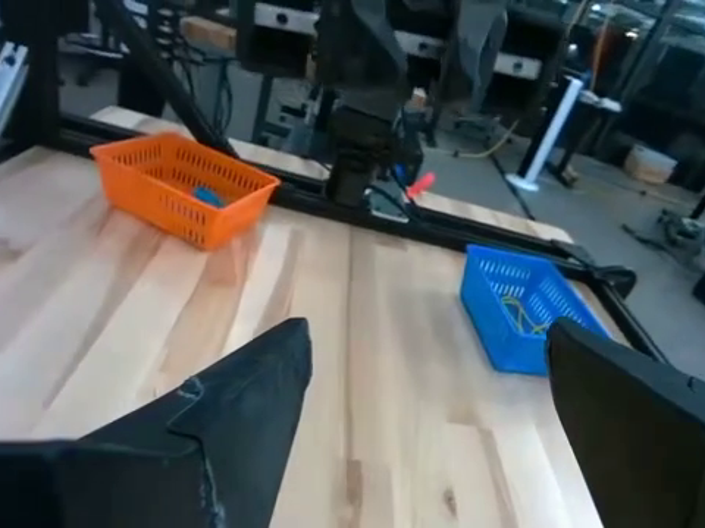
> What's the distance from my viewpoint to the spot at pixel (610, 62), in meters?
4.048 meters
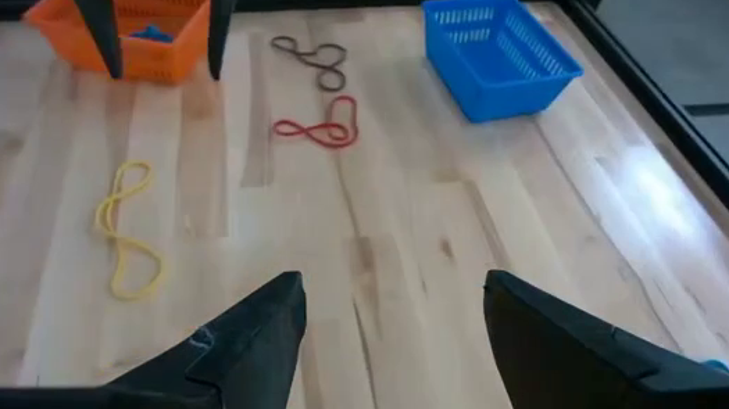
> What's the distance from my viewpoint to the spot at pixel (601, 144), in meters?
0.459 meters
